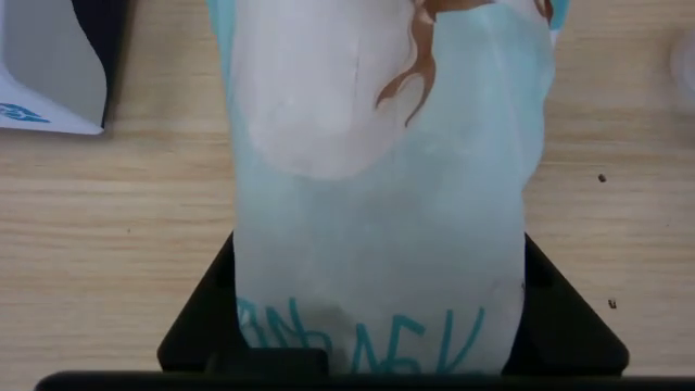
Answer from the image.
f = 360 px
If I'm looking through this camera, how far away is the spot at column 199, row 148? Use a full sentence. Measured from the camera, the spot at column 199, row 148 is 17.2 cm away.
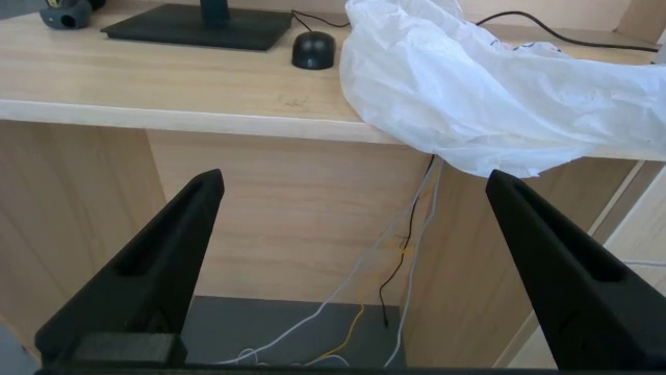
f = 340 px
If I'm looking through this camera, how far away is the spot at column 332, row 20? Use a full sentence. Measured from the camera, the spot at column 332, row 20 is 59.4 cm away.
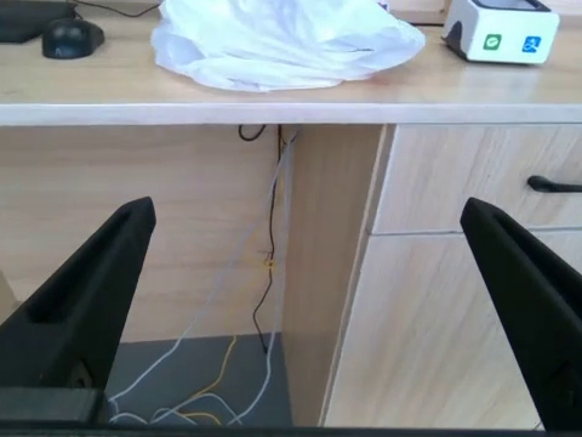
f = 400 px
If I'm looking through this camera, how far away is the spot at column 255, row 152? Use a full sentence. Measured from the camera, the spot at column 255, row 152 is 84.5 cm away.
